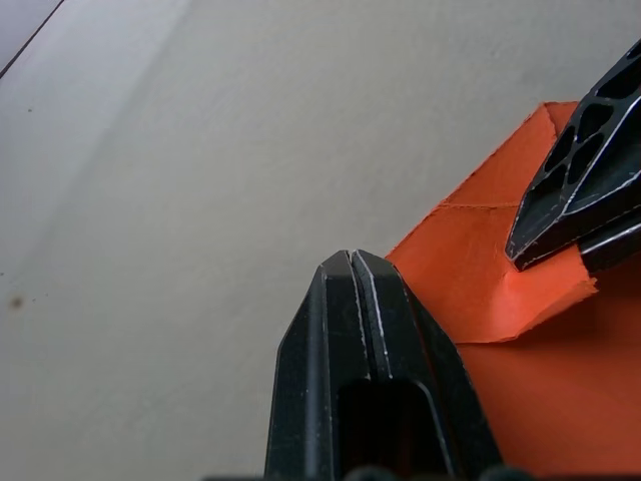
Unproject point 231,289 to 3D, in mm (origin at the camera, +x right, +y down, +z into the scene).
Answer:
(-24, 13, 105)

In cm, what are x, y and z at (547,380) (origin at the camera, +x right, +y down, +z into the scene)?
(5.0, 3.1, 8.6)

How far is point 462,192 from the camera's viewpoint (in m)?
0.108

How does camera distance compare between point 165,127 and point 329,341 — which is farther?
point 165,127

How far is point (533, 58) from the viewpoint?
13.2cm

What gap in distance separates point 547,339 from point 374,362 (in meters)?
0.054

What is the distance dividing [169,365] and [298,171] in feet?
0.211

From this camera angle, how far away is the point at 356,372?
0.059m

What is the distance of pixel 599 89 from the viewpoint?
0.267 ft

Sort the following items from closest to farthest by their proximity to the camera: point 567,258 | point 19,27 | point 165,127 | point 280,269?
point 567,258 < point 280,269 < point 165,127 < point 19,27

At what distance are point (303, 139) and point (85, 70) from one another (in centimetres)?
9.3

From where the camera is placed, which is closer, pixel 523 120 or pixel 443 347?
pixel 443 347

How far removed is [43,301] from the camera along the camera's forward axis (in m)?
0.108

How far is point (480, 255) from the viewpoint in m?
0.097

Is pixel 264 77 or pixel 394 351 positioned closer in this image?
pixel 394 351

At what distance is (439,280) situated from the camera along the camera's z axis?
0.097m

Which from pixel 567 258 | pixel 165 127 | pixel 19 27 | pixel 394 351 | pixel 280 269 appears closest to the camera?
pixel 394 351

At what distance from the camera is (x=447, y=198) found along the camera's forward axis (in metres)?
0.110

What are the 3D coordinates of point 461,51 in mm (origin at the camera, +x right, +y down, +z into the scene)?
(49, -66, 137)

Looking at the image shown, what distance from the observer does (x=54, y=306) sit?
0.107 m

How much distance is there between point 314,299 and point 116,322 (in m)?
0.061

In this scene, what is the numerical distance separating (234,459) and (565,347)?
7.9cm

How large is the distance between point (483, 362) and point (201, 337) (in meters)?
0.068
